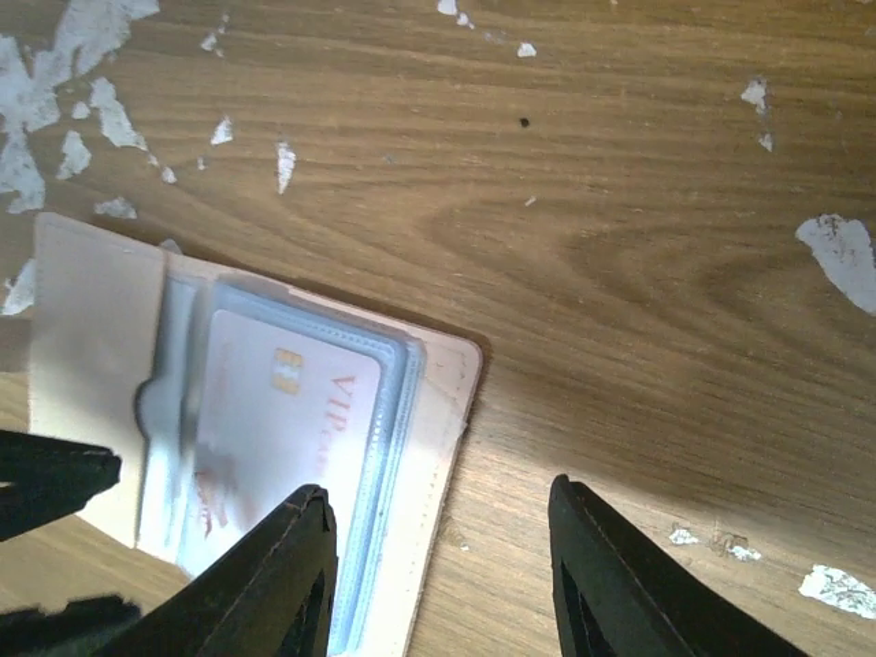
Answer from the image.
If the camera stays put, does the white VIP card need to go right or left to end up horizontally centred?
right
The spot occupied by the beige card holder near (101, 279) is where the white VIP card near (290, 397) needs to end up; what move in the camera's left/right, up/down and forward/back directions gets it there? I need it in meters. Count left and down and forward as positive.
[0.073, -0.036, 0.030]
